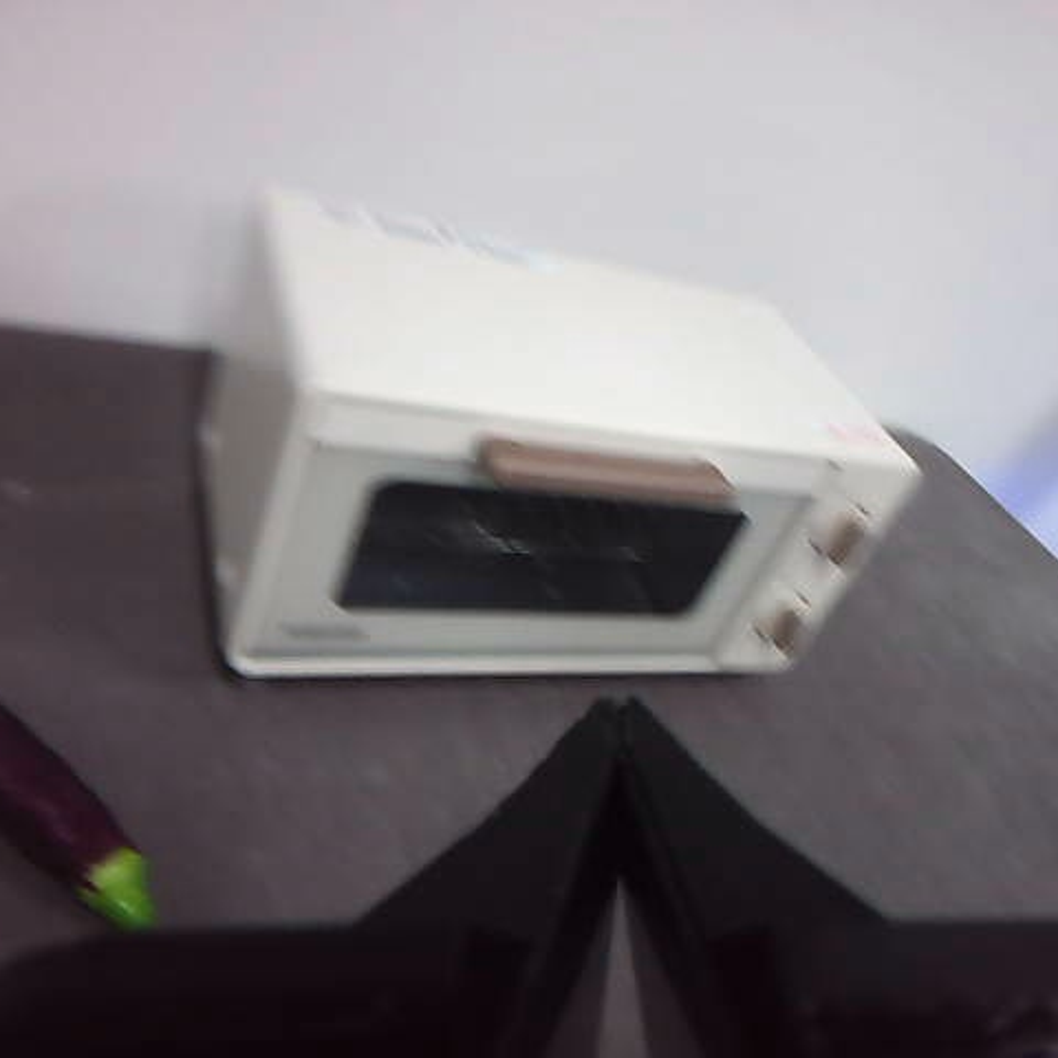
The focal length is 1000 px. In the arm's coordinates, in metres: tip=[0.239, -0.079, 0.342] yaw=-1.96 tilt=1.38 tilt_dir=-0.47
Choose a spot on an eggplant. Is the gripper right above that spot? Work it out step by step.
Eggplant: pixel (16, 783)
Where the gripper would land: below the picture
Gap right in the picture ≈ -0.150 m
Gap up in the picture ≈ 0.201 m
Picture right, in the arm's axes = (cos(yaw), sin(yaw)) = (cos(-1.96), sin(-1.96)) = (-0.379, -0.925)
Picture up, in the arm's axes = (-sin(yaw), cos(yaw)) = (0.925, -0.379)
Move = gap right · picture right + gap up · picture up = -0.150 · (-0.379, -0.925) + 0.201 · (0.925, -0.379) = (0.243, 0.063) m
Target = tip + move = (0.239, -0.079) + (0.243, 0.063) = (0.482, -0.016) m
Distance to move = √(0.243² + 0.063²) = 0.251 m
Lined up (within 0.02 m)? 0.251 ≥ 0.02, so no
